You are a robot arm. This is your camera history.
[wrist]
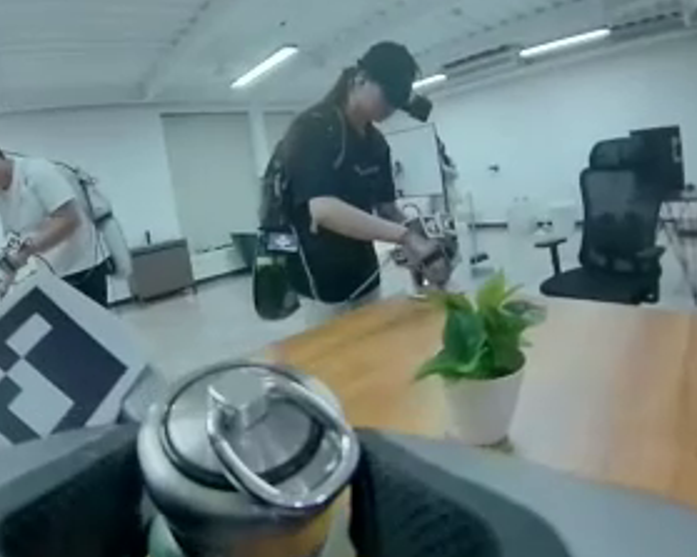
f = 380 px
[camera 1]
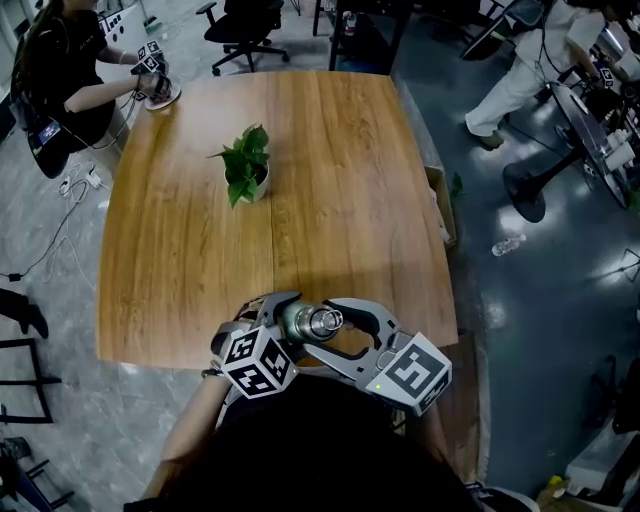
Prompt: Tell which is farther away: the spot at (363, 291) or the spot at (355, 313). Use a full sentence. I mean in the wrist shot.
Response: From the camera's viewpoint, the farther of the spot at (363, 291) and the spot at (355, 313) is the spot at (363, 291).

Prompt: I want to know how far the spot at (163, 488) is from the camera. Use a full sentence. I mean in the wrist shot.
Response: The image puts the spot at (163, 488) at a depth of 0.066 m.

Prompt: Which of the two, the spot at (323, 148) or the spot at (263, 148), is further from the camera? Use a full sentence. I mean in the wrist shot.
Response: Ranking the spot at (323, 148) and the spot at (263, 148) by depth, the farther comes out as the spot at (263, 148).

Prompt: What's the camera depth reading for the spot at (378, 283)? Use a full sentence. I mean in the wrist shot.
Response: The spot at (378, 283) lies at roughly 1.269 m from the camera.

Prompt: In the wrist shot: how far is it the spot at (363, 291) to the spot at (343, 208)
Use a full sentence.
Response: The actual distance between the spot at (363, 291) and the spot at (343, 208) is close to 0.323 m.

